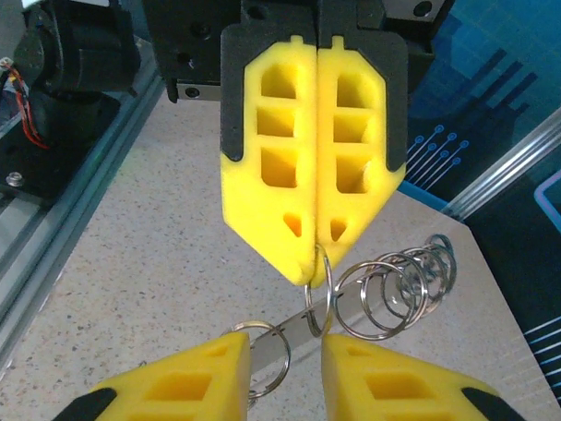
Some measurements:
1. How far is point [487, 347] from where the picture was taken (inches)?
It's roughly 21.4 in from the lens.
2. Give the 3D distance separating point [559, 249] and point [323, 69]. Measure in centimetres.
That's roughly 74.4 cm.
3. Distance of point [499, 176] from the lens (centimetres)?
78.7 cm or so.
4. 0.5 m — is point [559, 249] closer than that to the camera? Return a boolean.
false
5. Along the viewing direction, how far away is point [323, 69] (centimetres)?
The camera is 9.8 cm from point [323, 69].
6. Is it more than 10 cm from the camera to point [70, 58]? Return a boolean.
true
